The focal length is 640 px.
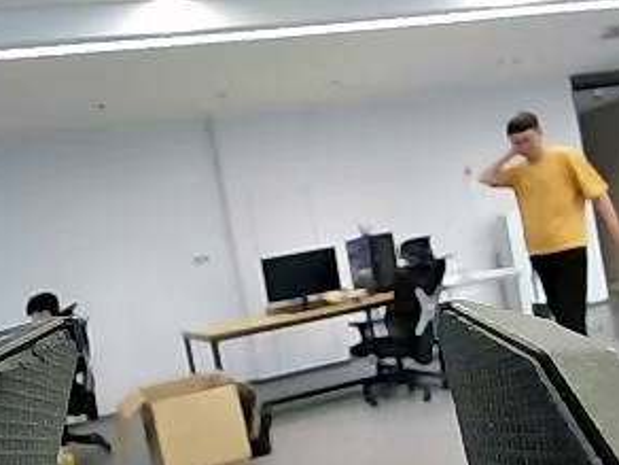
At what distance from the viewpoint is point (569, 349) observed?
2.98 inches

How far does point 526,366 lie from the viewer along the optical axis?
2.96 inches

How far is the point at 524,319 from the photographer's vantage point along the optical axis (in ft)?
0.301

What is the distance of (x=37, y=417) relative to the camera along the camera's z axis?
0.080 meters

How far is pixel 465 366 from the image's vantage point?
0.094m
